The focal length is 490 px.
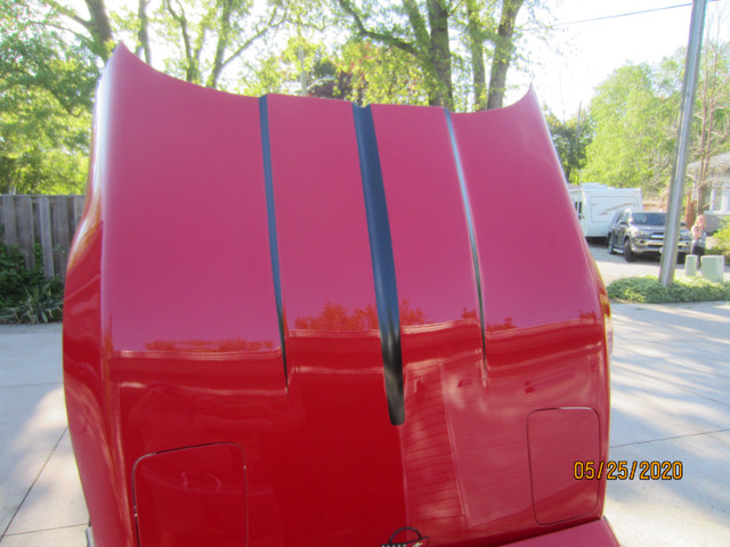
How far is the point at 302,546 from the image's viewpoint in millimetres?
1277

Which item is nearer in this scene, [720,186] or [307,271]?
[307,271]

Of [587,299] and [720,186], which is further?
[720,186]

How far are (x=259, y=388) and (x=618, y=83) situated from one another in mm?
41039

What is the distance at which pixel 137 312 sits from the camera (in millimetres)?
1190

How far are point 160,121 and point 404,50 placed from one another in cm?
928

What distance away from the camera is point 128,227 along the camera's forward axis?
1.25 m

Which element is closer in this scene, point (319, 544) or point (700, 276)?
point (319, 544)

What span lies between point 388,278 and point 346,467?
0.52m

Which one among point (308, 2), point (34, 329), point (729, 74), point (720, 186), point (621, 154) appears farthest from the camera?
point (621, 154)

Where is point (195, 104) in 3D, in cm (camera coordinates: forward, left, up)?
(140, 48, 48)

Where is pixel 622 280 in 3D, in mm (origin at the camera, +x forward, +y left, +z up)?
(9891, -5184, -149)

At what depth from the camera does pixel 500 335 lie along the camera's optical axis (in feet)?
4.76

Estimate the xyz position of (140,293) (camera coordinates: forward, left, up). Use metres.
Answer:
(1.20, 0.55, -0.05)

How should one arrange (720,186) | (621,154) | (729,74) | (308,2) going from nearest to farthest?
(308,2), (729,74), (720,186), (621,154)

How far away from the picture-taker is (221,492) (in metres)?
1.19

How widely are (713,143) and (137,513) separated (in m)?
25.9

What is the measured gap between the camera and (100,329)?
118 centimetres

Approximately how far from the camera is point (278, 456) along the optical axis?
1.24 metres

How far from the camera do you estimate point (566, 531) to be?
1512 millimetres

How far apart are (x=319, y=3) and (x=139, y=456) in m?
10.2

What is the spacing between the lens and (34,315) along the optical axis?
702cm

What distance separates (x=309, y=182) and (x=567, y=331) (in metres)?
0.91
